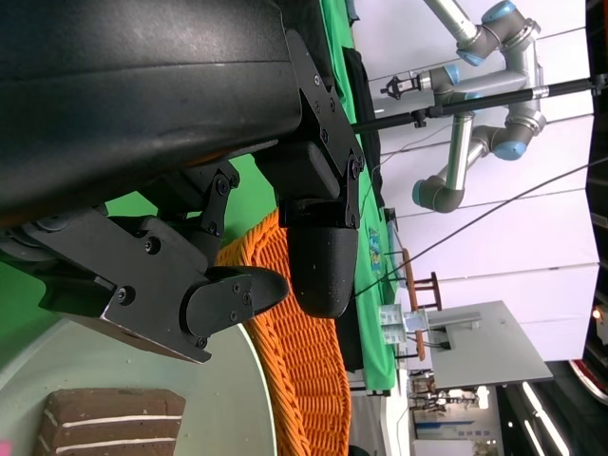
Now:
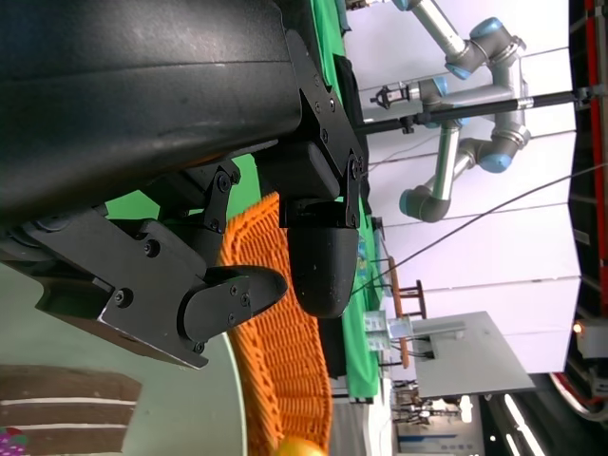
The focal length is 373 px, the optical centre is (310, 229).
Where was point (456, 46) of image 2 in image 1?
[467, 31]
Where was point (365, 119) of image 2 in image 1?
[375, 110]
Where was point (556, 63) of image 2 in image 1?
[572, 44]
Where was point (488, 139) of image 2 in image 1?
[502, 126]
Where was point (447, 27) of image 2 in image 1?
[458, 12]
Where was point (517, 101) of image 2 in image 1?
[532, 90]
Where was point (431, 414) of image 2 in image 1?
[448, 402]
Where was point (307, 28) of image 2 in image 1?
[315, 23]
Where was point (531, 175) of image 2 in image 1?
[547, 161]
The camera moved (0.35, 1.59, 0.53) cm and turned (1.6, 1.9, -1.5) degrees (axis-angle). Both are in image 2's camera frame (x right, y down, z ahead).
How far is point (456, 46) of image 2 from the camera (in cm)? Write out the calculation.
In image 1: (467, 31)
Lens distortion: small
With the camera's turn undone = (467, 31) rotated by (-1.6, -1.9, 1.5) degrees = (455, 51)
Shift in y = 51 - 46 = 5 px, too small to triangulate
Depth by eye: about 142.8 cm
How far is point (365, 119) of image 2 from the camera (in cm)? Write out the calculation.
In image 1: (375, 110)
Lens distortion: small
With the camera's turn undone = (375, 110) rotated by (-1.6, -1.9, 1.5) degrees = (365, 124)
Shift in y = 124 - 119 = 5 px, too small to triangulate
Depth by eye: about 158.8 cm
